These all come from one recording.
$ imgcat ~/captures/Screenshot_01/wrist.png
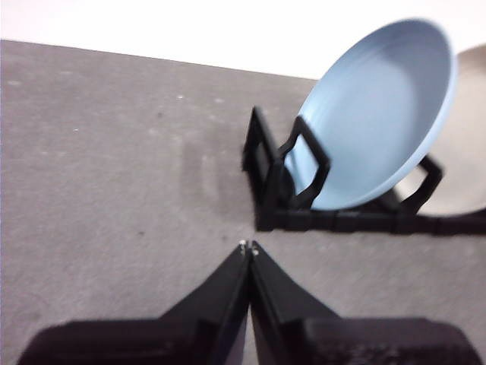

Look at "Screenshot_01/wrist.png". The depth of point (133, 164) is 38 centimeters.
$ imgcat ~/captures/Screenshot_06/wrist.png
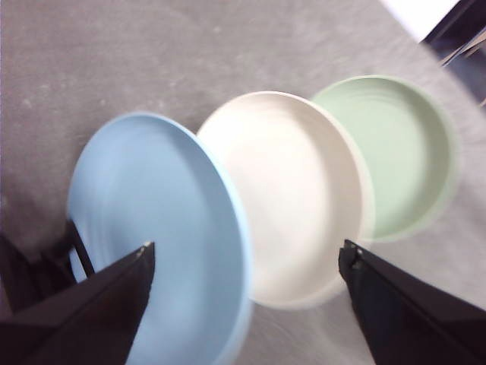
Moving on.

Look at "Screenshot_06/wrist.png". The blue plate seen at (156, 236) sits 28 centimeters from the camera.
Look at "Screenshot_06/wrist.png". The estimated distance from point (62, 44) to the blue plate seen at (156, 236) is 34 centimeters.
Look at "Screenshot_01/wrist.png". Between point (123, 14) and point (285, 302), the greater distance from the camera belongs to point (123, 14).
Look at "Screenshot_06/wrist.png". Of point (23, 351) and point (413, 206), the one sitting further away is point (413, 206).
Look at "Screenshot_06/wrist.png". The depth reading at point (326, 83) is 62 centimeters.
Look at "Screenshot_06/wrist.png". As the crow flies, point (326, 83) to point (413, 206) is 31 centimeters.
